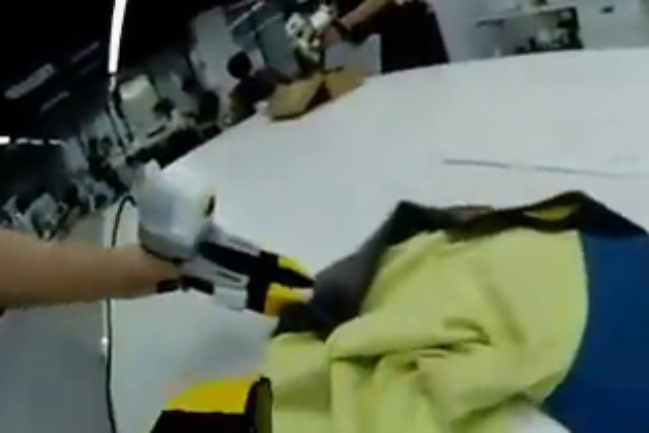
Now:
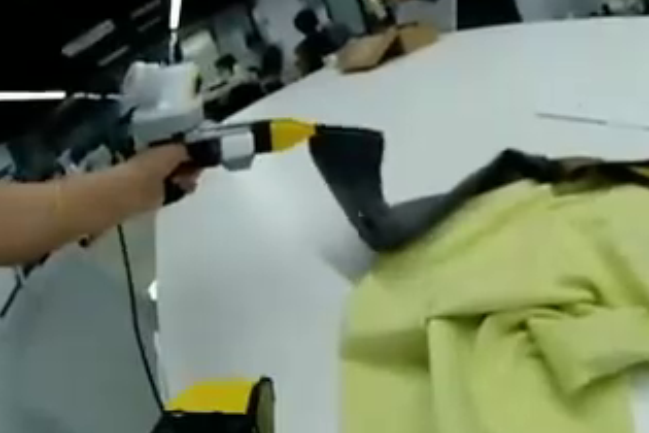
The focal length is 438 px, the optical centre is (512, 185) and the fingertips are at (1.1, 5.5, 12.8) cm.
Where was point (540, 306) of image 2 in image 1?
[428, 346]
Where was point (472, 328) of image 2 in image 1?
[369, 369]
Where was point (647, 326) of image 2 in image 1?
[522, 361]
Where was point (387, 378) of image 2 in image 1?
[298, 415]
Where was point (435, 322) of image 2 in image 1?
[337, 364]
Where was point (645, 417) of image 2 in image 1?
out of view
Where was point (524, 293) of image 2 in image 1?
[413, 335]
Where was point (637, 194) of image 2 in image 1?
[525, 236]
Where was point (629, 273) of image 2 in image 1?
[509, 312]
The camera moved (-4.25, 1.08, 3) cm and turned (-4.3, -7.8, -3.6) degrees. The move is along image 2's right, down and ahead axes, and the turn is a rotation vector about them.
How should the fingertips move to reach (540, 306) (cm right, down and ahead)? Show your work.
In image 1: (428, 346)
Lens distortion: too large to triangulate
Depth by eye ~ 27.4 cm
Right of the camera ~ 1.8 cm
Down from the camera ~ 7.8 cm
From the fingertips = (right, down, depth) - fingertips = (1.8, 7.8, 27.4) - (1.1, 5.5, 12.8) = (0.7, 2.3, 14.6) cm
Would the fingertips close on that exact spot? no
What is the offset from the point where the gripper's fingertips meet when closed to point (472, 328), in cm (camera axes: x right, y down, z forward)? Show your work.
In image 1: (369, 369)
Lens distortion: too large to triangulate
Depth by eye ~ 26.8 cm
Right of the camera ~ -2.5 cm
Down from the camera ~ 9.2 cm
From the fingertips = (right, down, depth) - fingertips = (-2.5, 9.2, 26.8) - (1.1, 5.5, 12.8) = (-3.6, 3.7, 14.0) cm
Would the fingertips close on that exact spot? no
